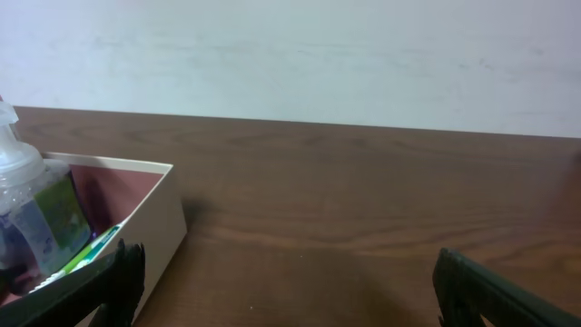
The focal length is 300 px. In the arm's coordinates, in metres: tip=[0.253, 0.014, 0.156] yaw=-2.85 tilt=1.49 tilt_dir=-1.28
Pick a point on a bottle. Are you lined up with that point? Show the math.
Bottle: at (37, 213)
Spot straight below the gripper: below the image
Gap right in the image ≈ -0.207 m
Gap up in the image ≈ 0.121 m
Image right, in the arm's axes = (cos(yaw), sin(yaw)) = (cos(-2.85), sin(-2.85)) = (-0.958, -0.287)
Image up, in the arm's axes = (-sin(yaw), cos(yaw)) = (0.287, -0.958)
Move = gap right × image right + gap up × image up = -0.207 × (-0.958, -0.287) + 0.121 × (0.287, -0.958) = (0.233, -0.057) m
Goal = tip + move = (0.253, 0.014) + (0.233, -0.057) = (0.486, -0.043) m
Length of the move = √(0.233² + (-0.057)²) = 0.240 m
Lined up (within 0.02 m)? 0.240 ≥ 0.02, so no
